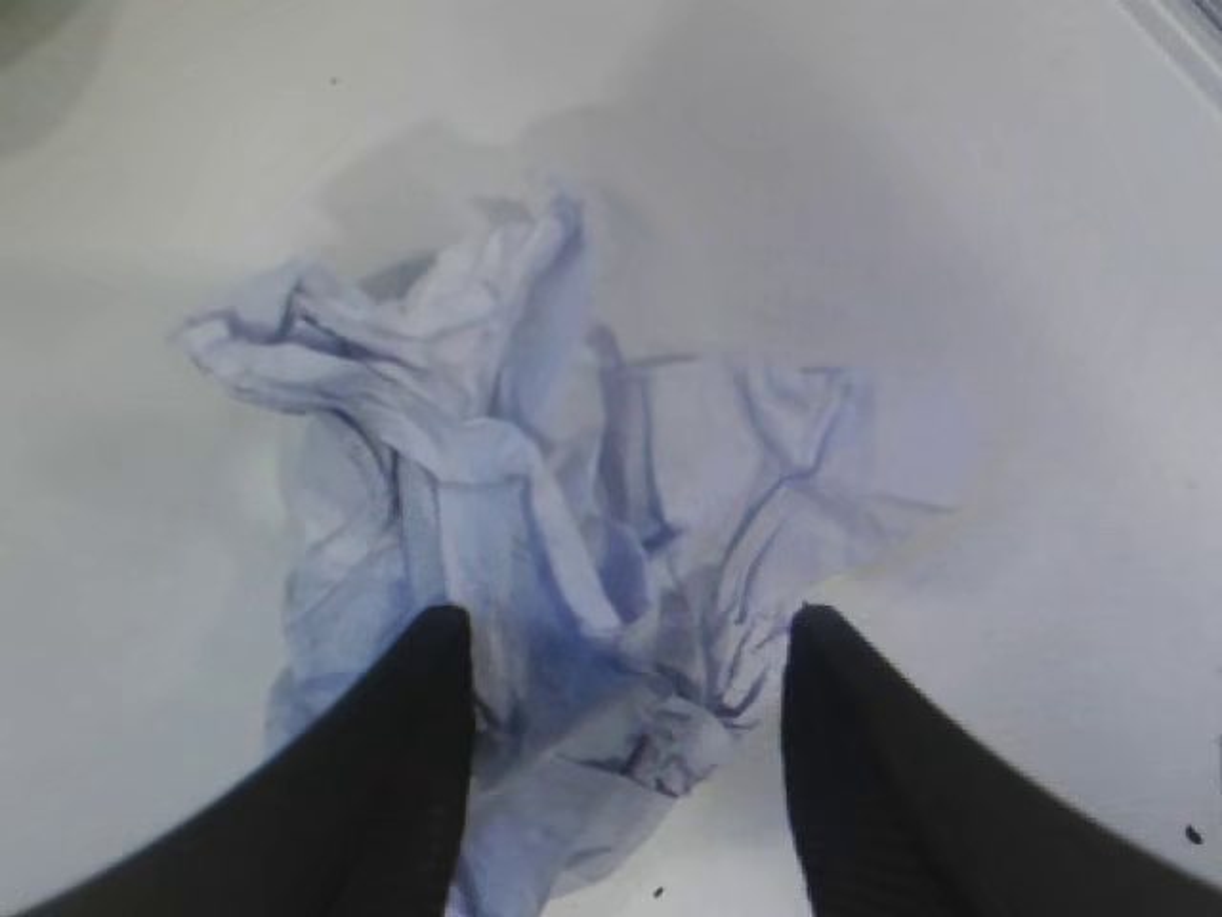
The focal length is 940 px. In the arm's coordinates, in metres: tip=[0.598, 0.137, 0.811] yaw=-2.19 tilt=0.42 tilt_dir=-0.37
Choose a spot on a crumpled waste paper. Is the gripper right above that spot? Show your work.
Crumpled waste paper: pixel (556, 480)
Going straight down, the gripper lands at: (633, 664)
Error right in the image ≈ -0.011 m
Error up in the image ≈ 0.025 m
Image right, in the arm's axes = (cos(yaw), sin(yaw)) = (cos(-2.19), sin(-2.19)) = (-0.580, -0.814)
Image up, in the arm's axes = (-sin(yaw), cos(yaw)) = (0.814, -0.580)
Move = error right · image right + error up · image up = -0.011 · (-0.580, -0.814) + 0.025 · (0.814, -0.580) = (0.027, -0.006) m
New position = tip + move = (0.598, 0.137) + (0.027, -0.006) = (0.625, 0.131) m
Length of the move = √(0.027² + (-0.006)²) = 0.028 m
Lined up (within 0.02 m)? 0.028 ≥ 0.02, so no
